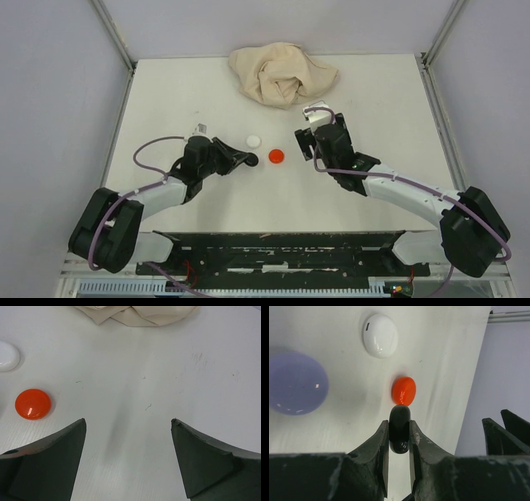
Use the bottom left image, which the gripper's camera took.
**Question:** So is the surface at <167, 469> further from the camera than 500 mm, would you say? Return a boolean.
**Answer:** false

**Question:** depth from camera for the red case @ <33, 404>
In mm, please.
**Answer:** I'd say 235 mm.

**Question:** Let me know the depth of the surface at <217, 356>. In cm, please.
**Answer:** 37.5 cm.

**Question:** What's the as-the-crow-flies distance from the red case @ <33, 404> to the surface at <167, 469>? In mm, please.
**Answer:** Looks like 247 mm.

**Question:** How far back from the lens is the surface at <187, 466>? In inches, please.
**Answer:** It's about 4.2 in away.

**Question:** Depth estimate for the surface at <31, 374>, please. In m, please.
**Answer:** It's roughly 0.263 m from the lens.

